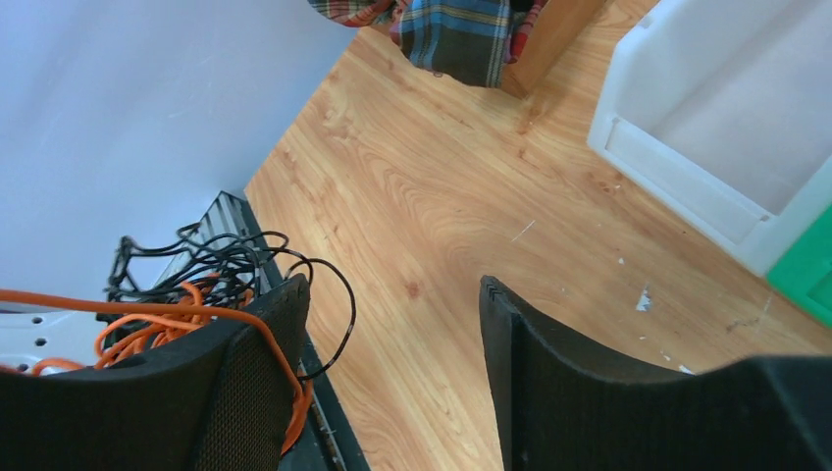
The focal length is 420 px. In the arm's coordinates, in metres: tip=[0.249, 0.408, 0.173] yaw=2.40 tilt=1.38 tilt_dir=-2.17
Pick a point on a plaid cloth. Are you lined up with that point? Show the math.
Plaid cloth: at (457, 36)
Going straight down, the gripper lands at: (553, 357)
Gap right in the image ~ -0.003 m
Gap up in the image ~ 0.200 m
Image right, in the arm's axes = (cos(yaw), sin(yaw)) = (cos(2.40), sin(2.40)) = (-0.737, 0.675)
Image up, in the arm's axes = (-sin(yaw), cos(yaw)) = (-0.675, -0.737)
Move = gap right * image right + gap up * image up = -0.003 * (-0.737, 0.675) + 0.200 * (-0.675, -0.737) = (-0.133, -0.149) m
Goal = tip + move = (0.249, 0.408) + (-0.133, -0.149) = (0.116, 0.259) m
Length of the move = sqrt((-0.133)**2 + (-0.149)**2) = 0.200 m
Lined up (within 0.02 m)? 0.200 >= 0.02, so no
